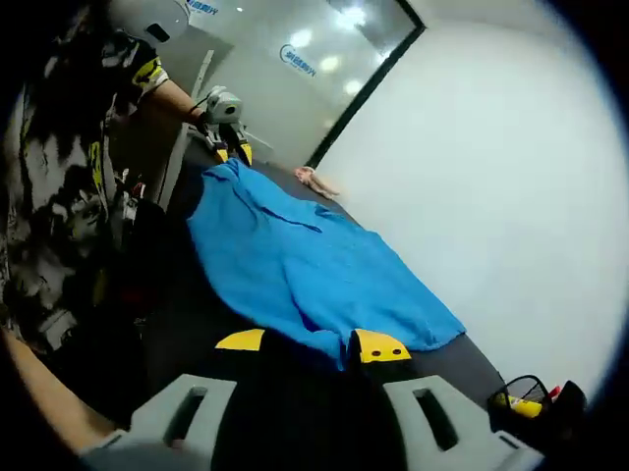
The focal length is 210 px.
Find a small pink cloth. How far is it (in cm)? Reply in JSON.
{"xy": [305, 174], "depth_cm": 85.0}
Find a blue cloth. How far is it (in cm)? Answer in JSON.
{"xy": [313, 277], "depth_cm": 21.3}
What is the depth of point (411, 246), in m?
0.678
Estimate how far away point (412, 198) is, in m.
0.719
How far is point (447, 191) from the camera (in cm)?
61.3
